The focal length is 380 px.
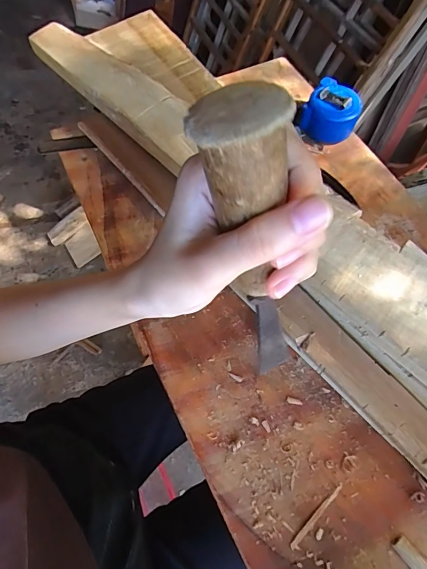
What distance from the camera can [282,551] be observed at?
0.871ft

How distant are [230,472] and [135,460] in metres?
0.259

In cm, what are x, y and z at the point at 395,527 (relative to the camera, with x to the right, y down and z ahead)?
(13.3, 17.8, 27.6)

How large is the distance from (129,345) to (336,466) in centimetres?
103.8

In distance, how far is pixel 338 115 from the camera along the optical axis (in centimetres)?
41.7

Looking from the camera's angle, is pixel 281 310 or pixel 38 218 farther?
pixel 38 218

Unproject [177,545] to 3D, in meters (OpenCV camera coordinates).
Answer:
(-0.043, 0.313, 0.452)

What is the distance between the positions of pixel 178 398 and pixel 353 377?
0.468 ft

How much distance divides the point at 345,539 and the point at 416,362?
0.137m

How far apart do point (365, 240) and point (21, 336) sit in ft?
0.957

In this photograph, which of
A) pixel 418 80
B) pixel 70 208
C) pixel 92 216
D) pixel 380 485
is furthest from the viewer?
pixel 70 208

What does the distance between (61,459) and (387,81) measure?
4.025ft

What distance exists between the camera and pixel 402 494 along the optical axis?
0.286 meters

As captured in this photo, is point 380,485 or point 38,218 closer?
point 380,485

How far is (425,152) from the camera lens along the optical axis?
1.598 metres

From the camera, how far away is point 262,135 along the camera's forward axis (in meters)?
0.125

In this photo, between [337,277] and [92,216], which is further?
[92,216]

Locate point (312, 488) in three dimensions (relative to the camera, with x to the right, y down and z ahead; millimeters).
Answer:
(75, 154, 283)

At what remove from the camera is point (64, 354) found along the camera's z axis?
3.954 ft

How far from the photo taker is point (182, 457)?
1088 millimetres

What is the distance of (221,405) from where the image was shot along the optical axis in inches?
12.09

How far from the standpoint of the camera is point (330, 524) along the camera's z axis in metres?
0.274

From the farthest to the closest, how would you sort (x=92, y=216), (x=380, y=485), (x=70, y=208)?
(x=70, y=208) > (x=92, y=216) > (x=380, y=485)
